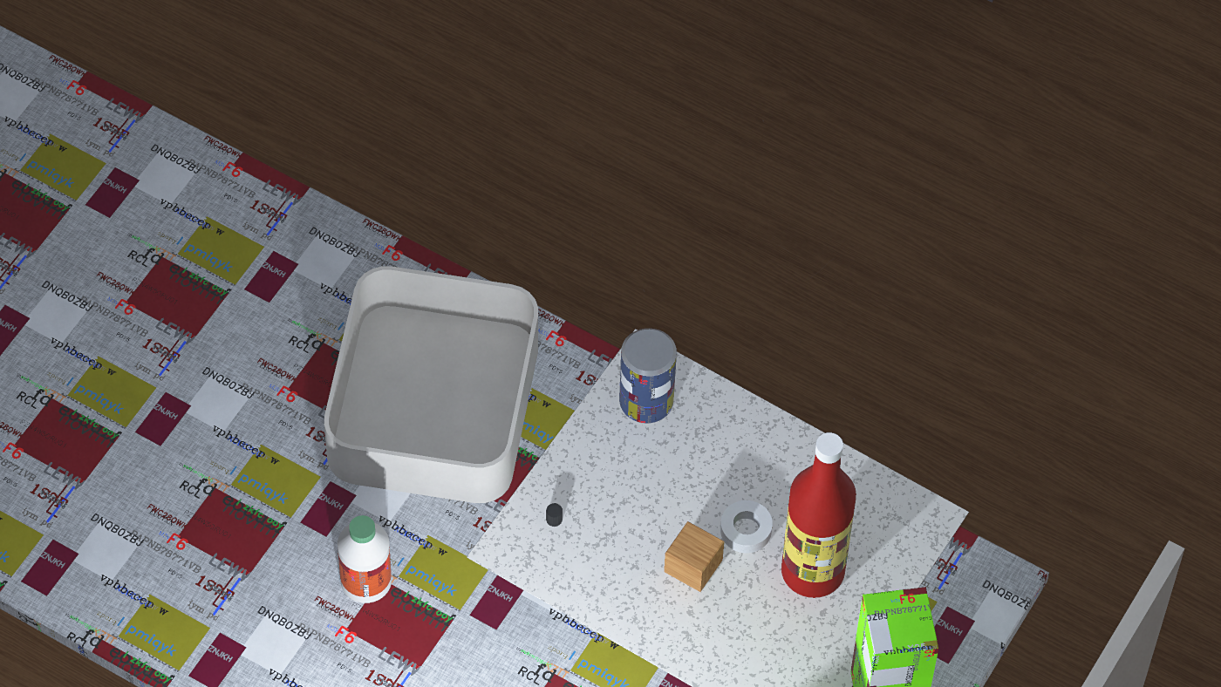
(1) The spot at pixel (1089, 560) vs the spot at pixel (475, 291), which is nearer the lens?
Solution: The spot at pixel (475, 291).
(2) Looking at this photo, what's the depth of the bottle located at (819, 523)?
Solution: 14.9 feet.
(3) Is the gap between the camera and the spot at pixel (1176, 459) smaller than 40 feet?
Solution: Yes.
(4) What is the distance between the camera and the box located at (895, 640)?
Solution: 14.6 feet.
(5) In three-dimensional space, how far apart are the spot at pixel (475, 291) and the box located at (895, 640)?
Solution: 2.4 feet.
